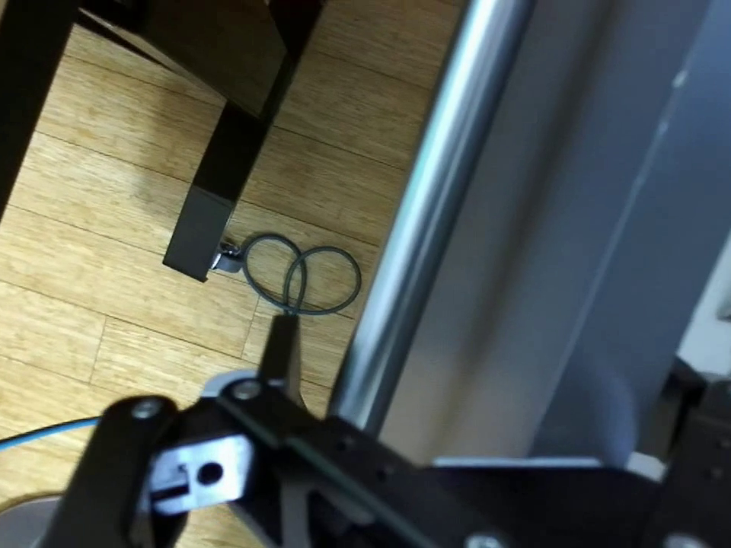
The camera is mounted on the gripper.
Can you tell me whether pixel (610, 431) or pixel (52, 231) is closer to the camera?
A: pixel (52, 231)
B: pixel (610, 431)
Answer: B
Camera-to-pixel (271, 514) range?
A: 105 millimeters
B: 153 millimeters
Answer: A
I want to know how far pixel (179, 114) is from the camera.
A: 427 millimeters
B: 929 millimeters
C: 196 millimeters
D: 90 millimeters
Answer: B
how far apart pixel (271, 514) and pixel (117, 211)
A: 1469 millimeters
B: 953 millimeters
C: 2265 millimeters
Answer: B
Work out how far pixel (26, 482) is from the camera's viewpoint.
A: 290 millimeters
B: 1029 millimeters
C: 546 millimeters
Answer: B
